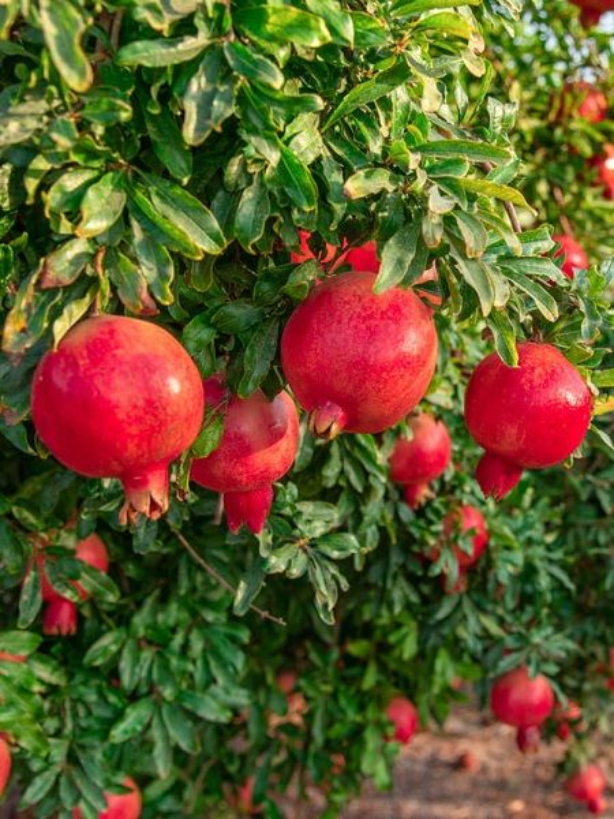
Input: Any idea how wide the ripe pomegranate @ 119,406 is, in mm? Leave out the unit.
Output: 99
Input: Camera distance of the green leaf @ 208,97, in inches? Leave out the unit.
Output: 28.2
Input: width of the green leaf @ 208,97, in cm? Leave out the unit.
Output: 2.4
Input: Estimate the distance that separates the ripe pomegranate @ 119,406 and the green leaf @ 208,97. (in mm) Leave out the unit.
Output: 158
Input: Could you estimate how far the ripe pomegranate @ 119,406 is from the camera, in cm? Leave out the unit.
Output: 68.5
